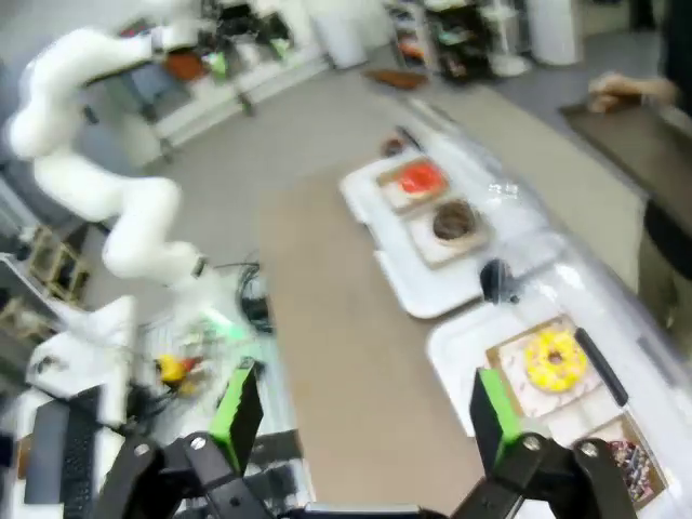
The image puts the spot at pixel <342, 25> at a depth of 336.3 centimetres.
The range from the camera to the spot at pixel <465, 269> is 67.3 centimetres.
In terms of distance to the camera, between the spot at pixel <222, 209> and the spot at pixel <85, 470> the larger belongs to the spot at pixel <222, 209>.
